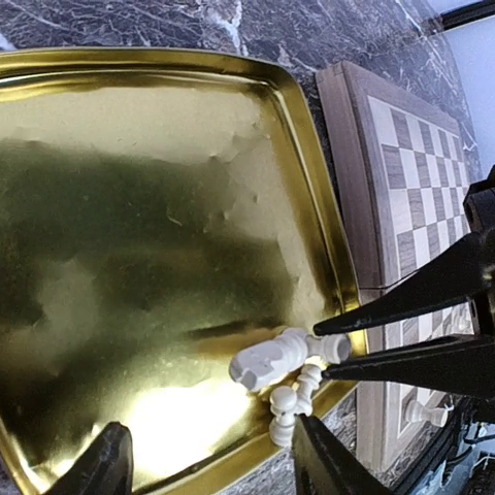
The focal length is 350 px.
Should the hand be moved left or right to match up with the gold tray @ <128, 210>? Left
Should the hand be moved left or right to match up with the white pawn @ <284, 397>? Right
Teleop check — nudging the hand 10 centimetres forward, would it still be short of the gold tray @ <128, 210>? No
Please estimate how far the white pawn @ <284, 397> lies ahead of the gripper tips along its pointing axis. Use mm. 37 millimetres
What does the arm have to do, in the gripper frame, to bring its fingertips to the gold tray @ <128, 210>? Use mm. Left: 31 millimetres, up: 48 millimetres, forward: 59 millimetres
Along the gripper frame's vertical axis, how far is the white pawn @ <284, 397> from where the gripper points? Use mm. Down: 25 millimetres
